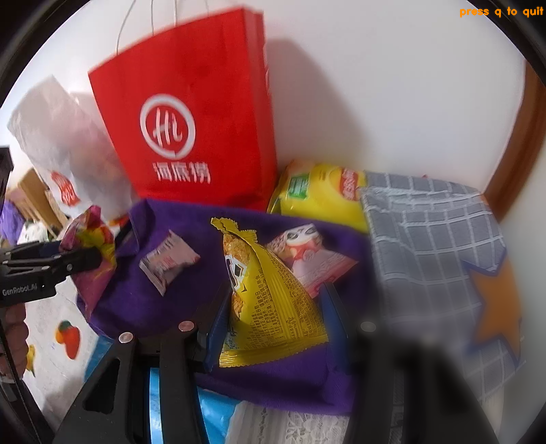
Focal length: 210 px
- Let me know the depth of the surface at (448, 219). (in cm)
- 23.2 centimeters
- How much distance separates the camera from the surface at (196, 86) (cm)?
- 15.5 centimeters
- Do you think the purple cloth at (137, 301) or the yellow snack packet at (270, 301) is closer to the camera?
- The yellow snack packet
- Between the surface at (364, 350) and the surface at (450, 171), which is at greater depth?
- The surface at (450, 171)
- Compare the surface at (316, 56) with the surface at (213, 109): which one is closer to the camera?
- The surface at (213, 109)
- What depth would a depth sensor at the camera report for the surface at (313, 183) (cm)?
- 28.4 centimeters
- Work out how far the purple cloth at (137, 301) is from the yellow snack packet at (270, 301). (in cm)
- 22.1 centimeters
